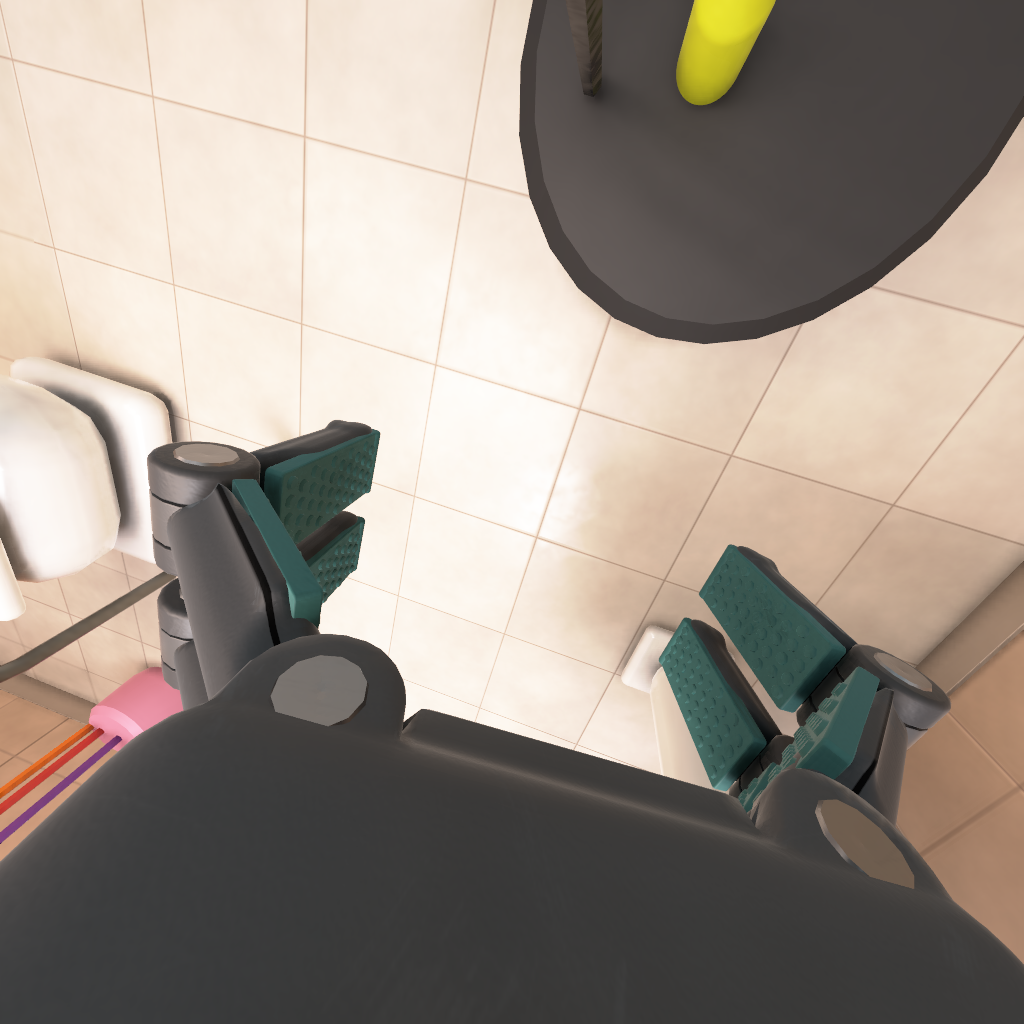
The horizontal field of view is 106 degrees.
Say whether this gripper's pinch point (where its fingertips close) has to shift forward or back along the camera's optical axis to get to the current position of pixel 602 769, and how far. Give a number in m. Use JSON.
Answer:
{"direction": "back", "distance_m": 0.086}

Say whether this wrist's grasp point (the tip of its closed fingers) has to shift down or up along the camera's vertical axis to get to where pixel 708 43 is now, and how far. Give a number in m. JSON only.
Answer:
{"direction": "up", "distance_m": 0.370}

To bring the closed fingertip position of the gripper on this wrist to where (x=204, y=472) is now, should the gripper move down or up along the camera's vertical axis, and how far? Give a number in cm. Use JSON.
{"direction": "up", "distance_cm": 2.1}

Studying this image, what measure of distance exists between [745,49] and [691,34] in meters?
0.04

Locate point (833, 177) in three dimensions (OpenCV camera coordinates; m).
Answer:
(0.304, -0.316, 0.364)

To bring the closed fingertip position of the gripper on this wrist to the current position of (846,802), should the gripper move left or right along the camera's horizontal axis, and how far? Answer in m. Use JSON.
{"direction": "right", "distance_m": 0.030}

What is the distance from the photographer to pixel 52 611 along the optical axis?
149.4cm

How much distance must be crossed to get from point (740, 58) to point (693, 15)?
0.05m

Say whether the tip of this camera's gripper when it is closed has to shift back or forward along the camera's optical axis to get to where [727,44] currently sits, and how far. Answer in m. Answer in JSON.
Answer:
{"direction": "forward", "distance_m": 0.160}

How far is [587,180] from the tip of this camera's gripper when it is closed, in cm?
45.9

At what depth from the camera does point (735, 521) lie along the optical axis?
826 millimetres

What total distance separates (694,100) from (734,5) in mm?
99

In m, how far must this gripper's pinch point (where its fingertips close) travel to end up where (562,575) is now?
0.86

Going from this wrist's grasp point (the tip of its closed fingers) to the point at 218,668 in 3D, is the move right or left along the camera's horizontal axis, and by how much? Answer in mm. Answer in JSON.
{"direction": "left", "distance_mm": 40}

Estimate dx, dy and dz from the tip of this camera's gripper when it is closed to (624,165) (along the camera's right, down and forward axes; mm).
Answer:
(107, -367, 263)

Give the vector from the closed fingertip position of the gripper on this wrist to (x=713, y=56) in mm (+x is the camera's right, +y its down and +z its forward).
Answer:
(151, -371, 173)

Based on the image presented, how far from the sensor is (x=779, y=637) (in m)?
0.09

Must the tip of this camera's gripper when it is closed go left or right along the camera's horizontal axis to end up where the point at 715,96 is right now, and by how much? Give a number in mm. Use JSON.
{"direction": "right", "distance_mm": 178}

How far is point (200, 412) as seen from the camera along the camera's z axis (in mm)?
996

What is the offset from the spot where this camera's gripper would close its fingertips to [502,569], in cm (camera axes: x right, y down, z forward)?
(-3.2, 13.4, 86.6)
